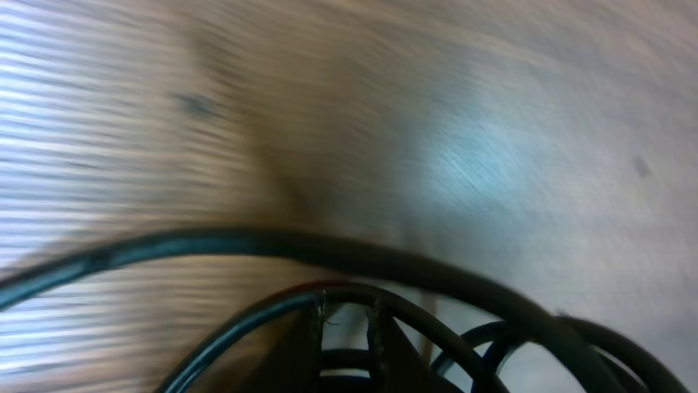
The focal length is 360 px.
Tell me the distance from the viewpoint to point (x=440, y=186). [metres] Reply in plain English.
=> The estimated depth of point (x=440, y=186) from the camera is 0.110 metres.
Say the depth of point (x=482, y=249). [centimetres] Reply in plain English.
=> The camera sees point (x=482, y=249) at a depth of 12.6 centimetres.
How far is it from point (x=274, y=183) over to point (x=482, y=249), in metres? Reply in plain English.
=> The Euclidean distance from point (x=274, y=183) to point (x=482, y=249) measures 0.079 metres.
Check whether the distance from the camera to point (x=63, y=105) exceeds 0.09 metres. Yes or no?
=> no
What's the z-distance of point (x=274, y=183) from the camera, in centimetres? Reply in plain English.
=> Point (x=274, y=183) sits 8.9 centimetres from the camera.
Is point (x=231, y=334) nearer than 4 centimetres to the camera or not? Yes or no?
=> no
